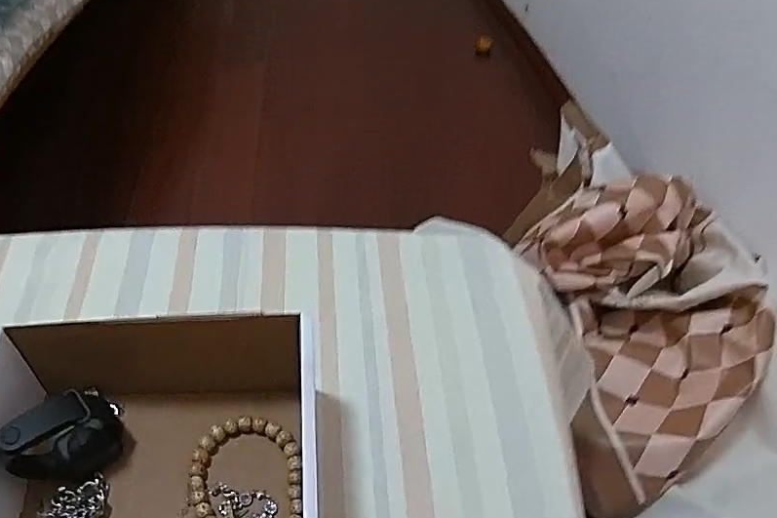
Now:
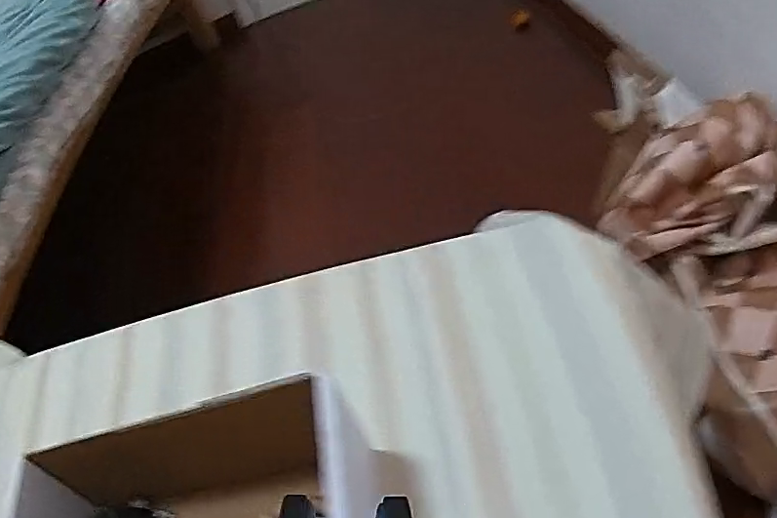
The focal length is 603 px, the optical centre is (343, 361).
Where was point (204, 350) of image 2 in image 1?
[168, 269]
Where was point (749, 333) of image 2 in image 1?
[620, 378]
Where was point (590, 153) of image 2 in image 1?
[520, 187]
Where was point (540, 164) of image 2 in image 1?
[464, 182]
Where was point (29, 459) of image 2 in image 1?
[5, 331]
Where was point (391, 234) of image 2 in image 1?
[314, 212]
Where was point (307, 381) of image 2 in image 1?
[296, 317]
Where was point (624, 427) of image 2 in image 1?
[522, 417]
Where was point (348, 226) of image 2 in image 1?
[271, 191]
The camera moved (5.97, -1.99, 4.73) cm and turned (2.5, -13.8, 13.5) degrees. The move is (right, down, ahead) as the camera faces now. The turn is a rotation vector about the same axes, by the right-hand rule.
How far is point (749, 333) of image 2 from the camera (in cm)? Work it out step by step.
Same point in image 1: (620, 378)
Lens distortion: too large to triangulate
Estimated depth ≈ 53.6 cm
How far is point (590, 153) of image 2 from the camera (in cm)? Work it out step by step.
Same point in image 1: (520, 187)
Lens distortion: too large to triangulate
Estimated depth ≈ 107.0 cm
